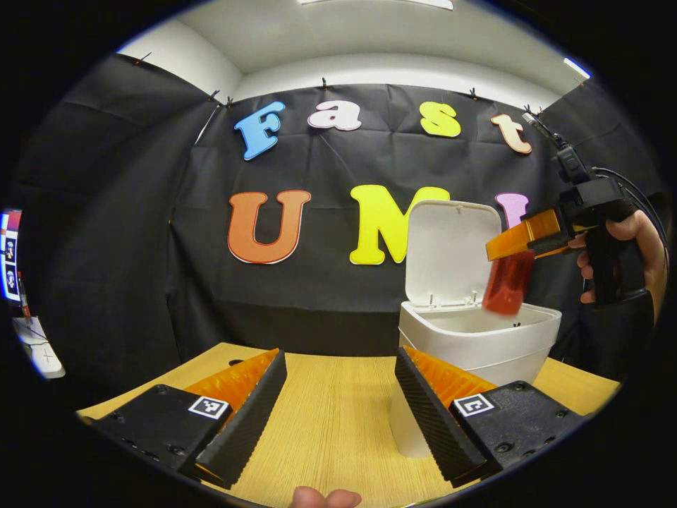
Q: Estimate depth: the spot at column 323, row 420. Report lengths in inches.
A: Approximately 11.9 in.
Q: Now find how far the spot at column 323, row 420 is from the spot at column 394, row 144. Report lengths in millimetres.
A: Approximately 937 mm.
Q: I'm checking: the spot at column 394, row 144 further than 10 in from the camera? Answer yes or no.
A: Yes.
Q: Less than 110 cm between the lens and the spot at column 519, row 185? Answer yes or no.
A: Yes.
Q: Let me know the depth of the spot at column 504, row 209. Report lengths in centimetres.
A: Approximately 63.1 cm.
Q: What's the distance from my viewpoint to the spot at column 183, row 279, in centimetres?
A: Approximately 65.2 cm.
